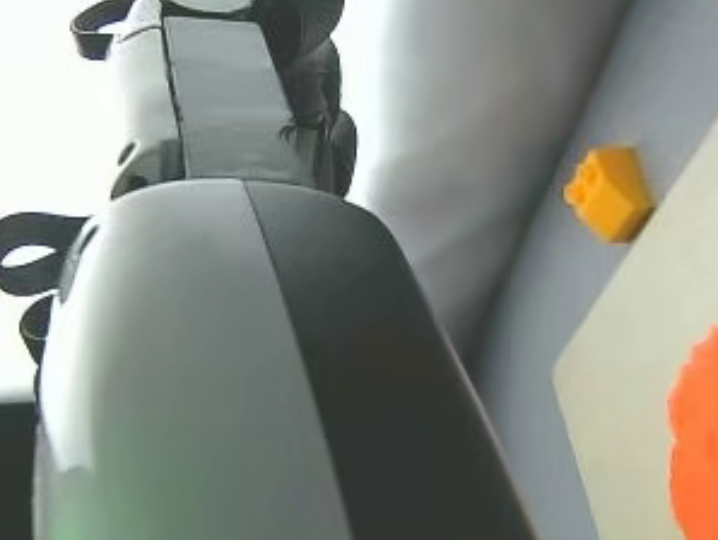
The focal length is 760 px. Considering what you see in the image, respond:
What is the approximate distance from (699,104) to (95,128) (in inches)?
10.46

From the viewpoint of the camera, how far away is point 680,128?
0.965 ft

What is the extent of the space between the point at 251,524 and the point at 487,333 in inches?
19.29

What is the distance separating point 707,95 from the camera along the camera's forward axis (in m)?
0.276

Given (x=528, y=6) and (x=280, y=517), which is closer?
(x=280, y=517)

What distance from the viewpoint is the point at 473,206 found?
0.434m

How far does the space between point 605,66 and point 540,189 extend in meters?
0.092

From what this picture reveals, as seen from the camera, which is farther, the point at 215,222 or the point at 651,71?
the point at 651,71

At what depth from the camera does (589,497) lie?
1.274 feet

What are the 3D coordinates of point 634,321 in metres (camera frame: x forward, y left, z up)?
(0.332, -0.123, -0.023)

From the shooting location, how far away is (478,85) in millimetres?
360

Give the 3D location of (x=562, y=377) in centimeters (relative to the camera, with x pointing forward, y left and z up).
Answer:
(41.0, -11.1, -5.9)

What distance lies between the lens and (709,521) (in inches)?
11.21

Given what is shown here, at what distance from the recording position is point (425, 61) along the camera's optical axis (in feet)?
1.134

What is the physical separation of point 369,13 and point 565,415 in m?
0.233

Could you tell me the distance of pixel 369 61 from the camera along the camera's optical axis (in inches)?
13.53

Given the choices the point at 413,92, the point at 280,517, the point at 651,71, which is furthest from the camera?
the point at 413,92

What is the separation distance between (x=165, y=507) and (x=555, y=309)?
0.382 meters

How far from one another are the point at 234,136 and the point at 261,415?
0.049m

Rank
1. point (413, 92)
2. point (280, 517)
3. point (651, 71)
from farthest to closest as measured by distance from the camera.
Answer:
1. point (413, 92)
2. point (651, 71)
3. point (280, 517)

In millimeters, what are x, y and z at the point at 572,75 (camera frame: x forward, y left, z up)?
(360, -101, 92)

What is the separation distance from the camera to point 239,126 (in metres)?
0.102

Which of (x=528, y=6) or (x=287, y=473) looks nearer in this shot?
(x=287, y=473)
